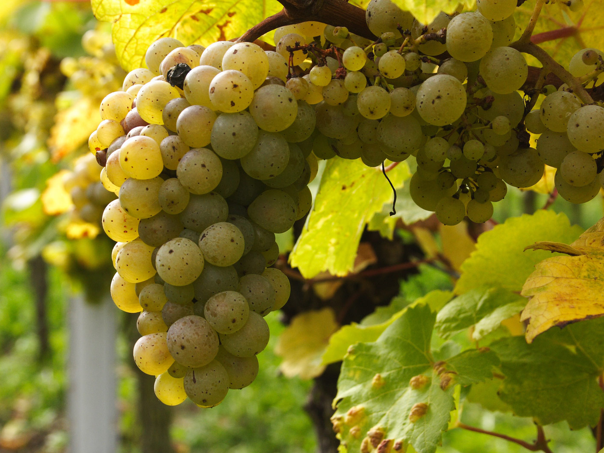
**How wide do my fingers need to spread to hold the green grape at pixel 192,341? (in m)**
0.013m

**I'd like the distance from the camera to the yellow grape leaf at pixel 306,343.
1. 0.873m
2. 0.398m**
2.

**please estimate depth for the green grape at pixel 192,341
1. 0.190m
2. 0.873m
3. 0.408m**
1.

**Depth to the grape stem at pixel 554,68, please.
1. 0.201m
2. 0.640m
3. 0.359m**
1.

